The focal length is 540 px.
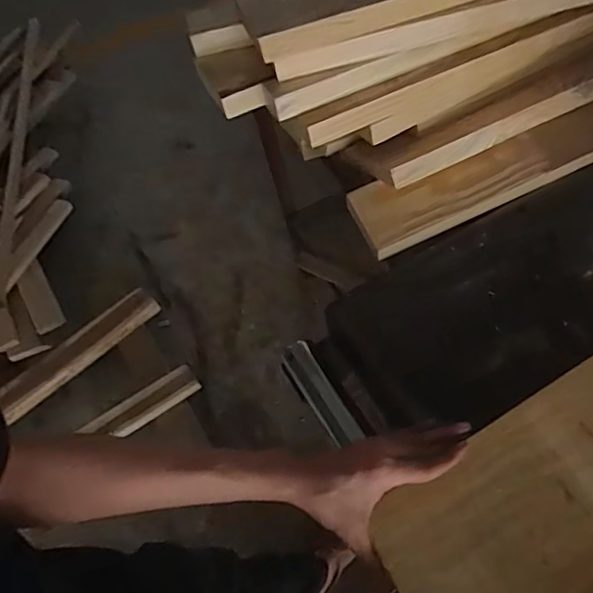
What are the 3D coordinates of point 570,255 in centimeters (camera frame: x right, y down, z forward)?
(35.6, -5.3, 65.5)

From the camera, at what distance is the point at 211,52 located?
0.734 meters

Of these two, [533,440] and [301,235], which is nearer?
[533,440]

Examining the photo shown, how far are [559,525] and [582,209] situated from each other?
0.427 m

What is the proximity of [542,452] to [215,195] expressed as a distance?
1698 millimetres

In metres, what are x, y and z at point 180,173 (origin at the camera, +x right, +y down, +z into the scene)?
(-0.401, -0.448, 2.103)

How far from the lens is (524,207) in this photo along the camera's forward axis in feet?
2.334

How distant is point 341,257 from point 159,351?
60.7 centimetres

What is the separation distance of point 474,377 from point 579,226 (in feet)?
0.857

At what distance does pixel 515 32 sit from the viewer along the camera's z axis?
66.6 cm

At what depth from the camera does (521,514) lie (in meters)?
0.488

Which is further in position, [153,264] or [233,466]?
[153,264]

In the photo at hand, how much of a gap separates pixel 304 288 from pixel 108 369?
1.970 ft

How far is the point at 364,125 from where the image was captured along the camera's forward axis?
2.205 ft

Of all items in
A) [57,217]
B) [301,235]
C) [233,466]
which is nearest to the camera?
[233,466]

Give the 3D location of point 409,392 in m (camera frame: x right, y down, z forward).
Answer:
(0.147, 0.121, 0.665)

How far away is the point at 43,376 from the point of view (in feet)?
4.893

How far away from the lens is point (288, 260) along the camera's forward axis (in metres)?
1.749

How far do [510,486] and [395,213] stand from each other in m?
0.371

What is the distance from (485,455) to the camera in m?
0.522

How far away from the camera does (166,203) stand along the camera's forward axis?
79.75 inches

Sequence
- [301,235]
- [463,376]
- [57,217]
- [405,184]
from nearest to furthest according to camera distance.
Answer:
[463,376] → [405,184] → [301,235] → [57,217]

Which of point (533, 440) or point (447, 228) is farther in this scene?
point (447, 228)
